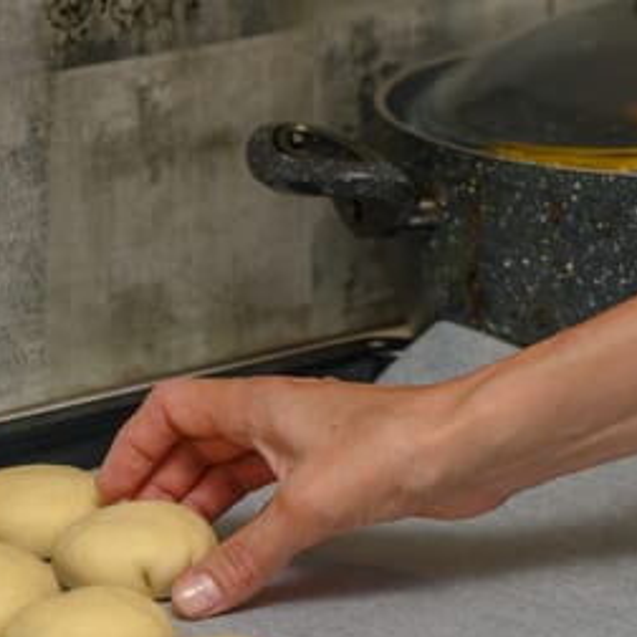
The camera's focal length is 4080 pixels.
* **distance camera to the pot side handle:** 1.76 metres.
